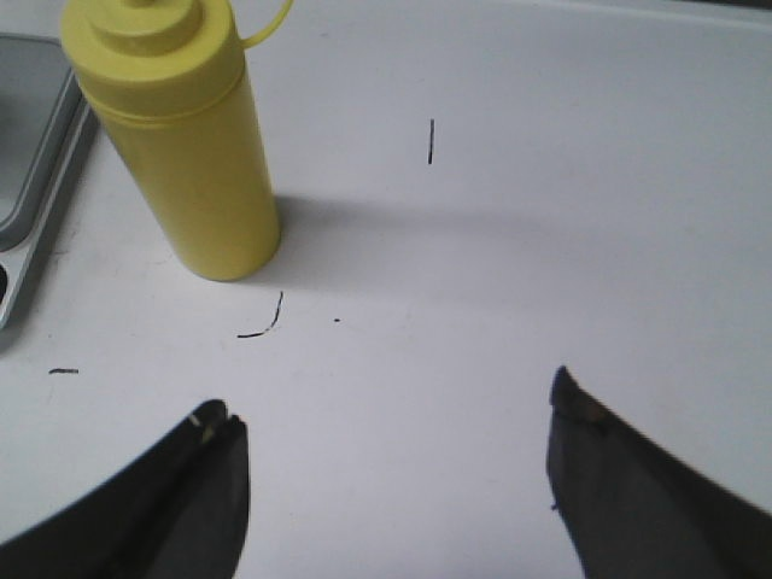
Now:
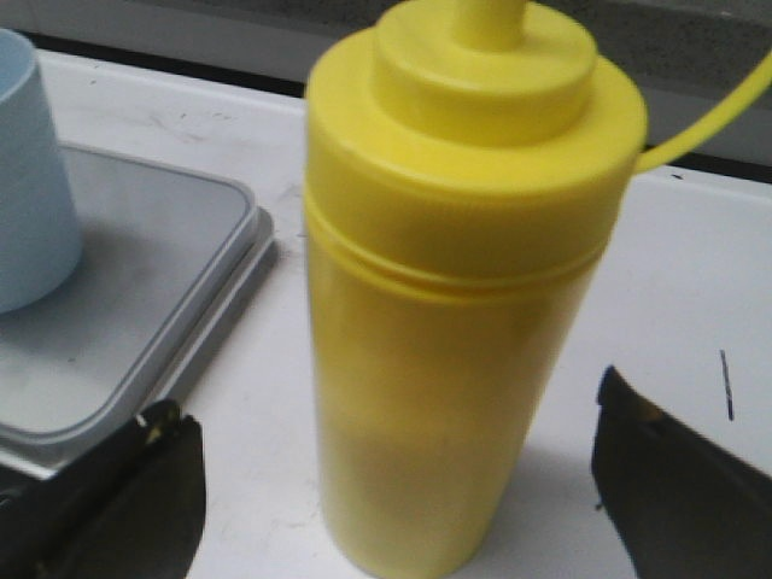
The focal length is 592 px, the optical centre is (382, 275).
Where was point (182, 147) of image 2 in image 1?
out of view
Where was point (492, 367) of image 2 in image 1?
[203, 155]
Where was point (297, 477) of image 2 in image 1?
[155, 237]
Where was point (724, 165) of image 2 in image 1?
out of view
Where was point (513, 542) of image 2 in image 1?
[290, 251]
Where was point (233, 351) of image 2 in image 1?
[95, 166]
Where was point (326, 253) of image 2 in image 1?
[100, 112]
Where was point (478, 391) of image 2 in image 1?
[202, 168]
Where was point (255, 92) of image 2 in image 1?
out of view
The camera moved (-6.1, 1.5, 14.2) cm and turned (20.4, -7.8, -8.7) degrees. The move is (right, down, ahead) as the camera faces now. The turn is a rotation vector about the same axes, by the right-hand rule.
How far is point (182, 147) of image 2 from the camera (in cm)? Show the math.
In image 1: out of view, so can't triangulate
Depth by eye ~ 38.0 cm
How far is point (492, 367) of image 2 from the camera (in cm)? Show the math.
In image 1: (203, 155)
Lens distortion: small
Without the rotation = (203, 155) rotated by (-20.4, 7.8, 8.7) degrees = (294, 349)
Disparity in x = 294 - 492 = -198 px
Pixels from centre = 294 - 382 = -88 px
Depth = (focal length * move right - pixels from centre * move ahead) / disparity = (592 * (-6.1) - (-88) * 14.2) / (-198) = (-3611.2 - (-1249.6)) / (-198) = -2361.6 / (-198) = 11.9 cm
